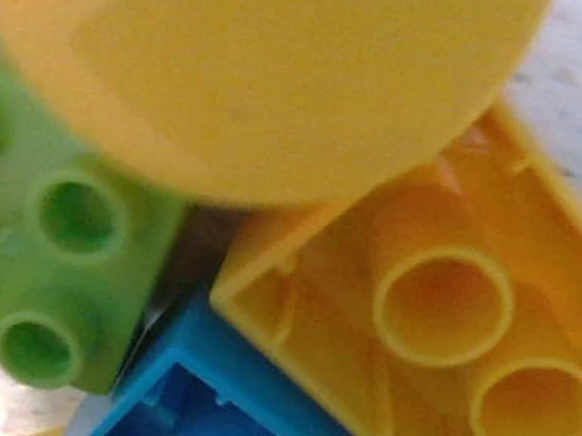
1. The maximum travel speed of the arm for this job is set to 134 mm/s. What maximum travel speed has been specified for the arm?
The maximum travel speed specified for the arm is 134 mm/s.
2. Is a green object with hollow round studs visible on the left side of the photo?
Yes, a green object with hollow round studs is visible on the left side.
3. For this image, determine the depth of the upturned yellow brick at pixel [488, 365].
around 6 cm
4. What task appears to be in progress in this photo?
The task appears to be picking up or sorting plastic toy building bricks, although no grasp is clearly visible.
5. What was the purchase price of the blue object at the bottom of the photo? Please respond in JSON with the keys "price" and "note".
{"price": null, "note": "The purchase price cannot be determined from the photo."}
